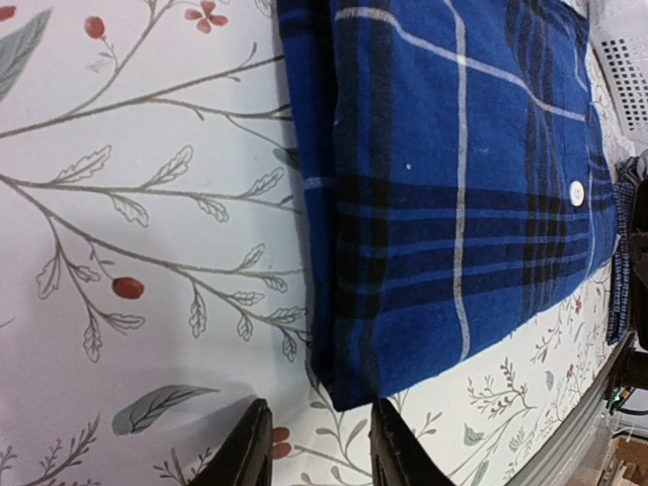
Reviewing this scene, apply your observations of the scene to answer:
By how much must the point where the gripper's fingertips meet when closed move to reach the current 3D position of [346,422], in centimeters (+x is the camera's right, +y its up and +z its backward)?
(0.9, -1.4, -1.7)

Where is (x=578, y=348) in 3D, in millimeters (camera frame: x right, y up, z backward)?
(237, -102, -246)

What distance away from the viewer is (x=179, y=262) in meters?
0.08

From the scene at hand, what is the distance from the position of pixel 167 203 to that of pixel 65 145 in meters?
0.03

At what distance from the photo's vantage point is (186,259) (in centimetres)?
8.4

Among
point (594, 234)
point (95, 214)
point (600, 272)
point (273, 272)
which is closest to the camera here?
point (95, 214)

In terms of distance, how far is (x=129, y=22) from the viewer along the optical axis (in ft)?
0.24

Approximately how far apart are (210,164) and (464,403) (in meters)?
0.15

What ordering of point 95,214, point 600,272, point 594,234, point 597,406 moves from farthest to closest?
point 597,406 > point 600,272 > point 594,234 > point 95,214

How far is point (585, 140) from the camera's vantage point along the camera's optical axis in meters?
0.14

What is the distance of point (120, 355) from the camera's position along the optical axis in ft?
0.25

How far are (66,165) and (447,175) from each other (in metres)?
0.11

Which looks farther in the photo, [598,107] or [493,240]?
[598,107]

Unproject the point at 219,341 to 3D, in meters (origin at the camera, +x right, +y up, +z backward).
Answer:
(-0.028, -0.028, -0.089)

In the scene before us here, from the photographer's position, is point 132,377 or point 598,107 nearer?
point 132,377

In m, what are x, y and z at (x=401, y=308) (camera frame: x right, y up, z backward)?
(0.024, -0.021, -0.098)

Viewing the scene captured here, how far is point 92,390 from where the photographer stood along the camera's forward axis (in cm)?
7.0

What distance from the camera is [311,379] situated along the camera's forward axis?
4.08 inches

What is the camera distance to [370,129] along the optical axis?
3.20 inches

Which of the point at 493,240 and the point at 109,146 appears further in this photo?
the point at 493,240

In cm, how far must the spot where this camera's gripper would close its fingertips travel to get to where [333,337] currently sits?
2.3

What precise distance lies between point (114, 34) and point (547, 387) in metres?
0.32

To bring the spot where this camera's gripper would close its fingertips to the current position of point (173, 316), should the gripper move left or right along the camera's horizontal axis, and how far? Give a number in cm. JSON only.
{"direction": "left", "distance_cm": 3.8}

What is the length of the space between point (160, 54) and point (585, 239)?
204 millimetres

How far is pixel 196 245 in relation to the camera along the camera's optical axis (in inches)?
3.38

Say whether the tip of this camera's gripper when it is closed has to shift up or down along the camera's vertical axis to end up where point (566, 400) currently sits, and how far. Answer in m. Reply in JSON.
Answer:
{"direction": "down", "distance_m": 0.100}

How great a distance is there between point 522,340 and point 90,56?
23.9 cm
